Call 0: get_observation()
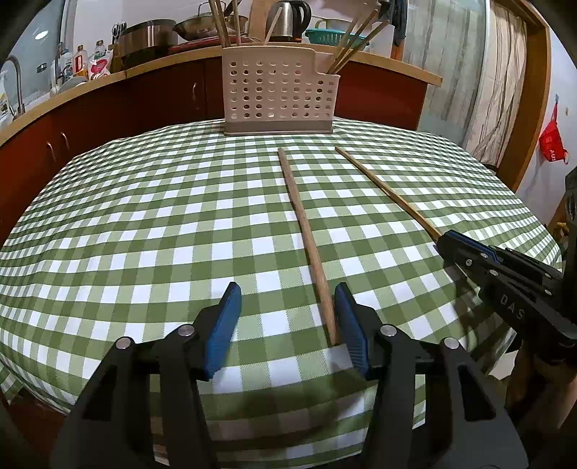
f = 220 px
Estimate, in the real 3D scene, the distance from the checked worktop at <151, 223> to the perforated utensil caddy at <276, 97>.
25.2 cm
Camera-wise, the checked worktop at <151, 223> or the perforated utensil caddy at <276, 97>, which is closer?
the checked worktop
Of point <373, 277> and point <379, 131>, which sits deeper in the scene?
point <379, 131>
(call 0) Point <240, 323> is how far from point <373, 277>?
9.1 cm
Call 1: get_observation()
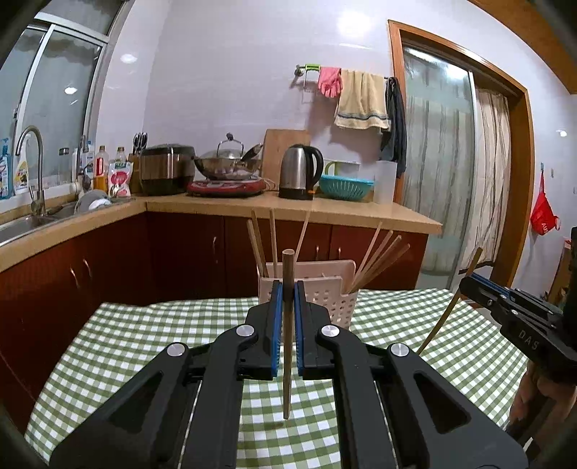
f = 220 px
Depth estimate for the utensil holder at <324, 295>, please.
36.5 cm
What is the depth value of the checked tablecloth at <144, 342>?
32.5 cm
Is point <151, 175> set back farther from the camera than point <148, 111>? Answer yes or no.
no
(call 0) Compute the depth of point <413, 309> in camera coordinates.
12.3 cm
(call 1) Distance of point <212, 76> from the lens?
110.8 cm
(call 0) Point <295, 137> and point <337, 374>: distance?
31.9 cm
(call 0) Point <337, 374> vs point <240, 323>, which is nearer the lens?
point <337, 374>
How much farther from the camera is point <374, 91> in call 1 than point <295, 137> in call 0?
64.6 cm
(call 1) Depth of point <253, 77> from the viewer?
109.8 cm
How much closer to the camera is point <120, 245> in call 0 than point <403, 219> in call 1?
53.3 cm
